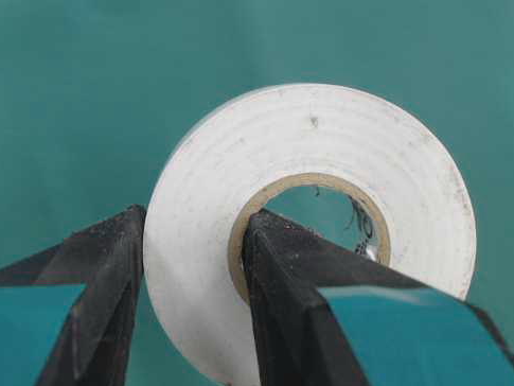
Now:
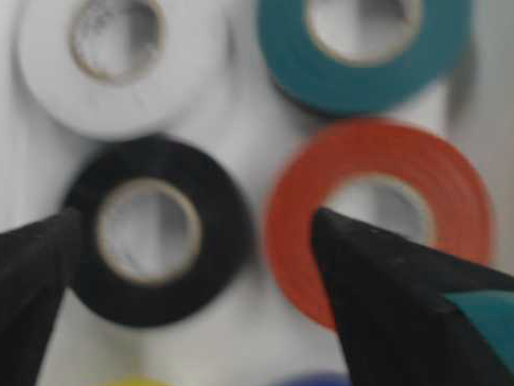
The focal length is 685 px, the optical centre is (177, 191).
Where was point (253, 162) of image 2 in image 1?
out of view
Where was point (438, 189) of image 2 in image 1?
out of view
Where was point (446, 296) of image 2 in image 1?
on the gripper
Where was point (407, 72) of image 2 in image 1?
out of view
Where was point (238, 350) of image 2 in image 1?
out of view
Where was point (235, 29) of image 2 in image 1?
out of view
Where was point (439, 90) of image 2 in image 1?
out of view
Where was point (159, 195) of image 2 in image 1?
out of view
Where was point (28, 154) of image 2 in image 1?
out of view
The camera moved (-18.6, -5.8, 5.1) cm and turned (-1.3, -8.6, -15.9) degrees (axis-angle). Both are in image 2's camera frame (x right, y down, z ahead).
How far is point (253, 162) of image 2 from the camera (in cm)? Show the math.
Match in image 1: out of view, so can't triangulate
Depth ≈ 25.6 cm
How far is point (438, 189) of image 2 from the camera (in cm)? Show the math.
Match in image 1: out of view, so can't triangulate
Depth ≈ 22.4 cm
